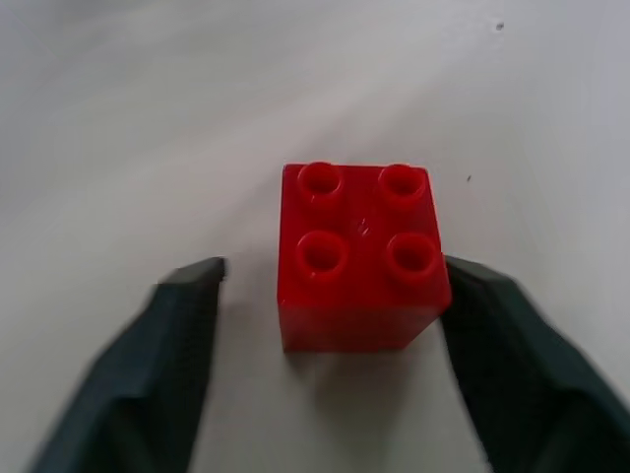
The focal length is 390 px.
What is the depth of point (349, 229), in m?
0.081
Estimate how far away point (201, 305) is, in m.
0.082
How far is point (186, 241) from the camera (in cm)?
11.7
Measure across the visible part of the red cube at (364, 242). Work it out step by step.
Actual size ≈ 4.6 cm
Edges: (364, 166), (364, 351)
Size in pixels = 351 - 166 = 185 px
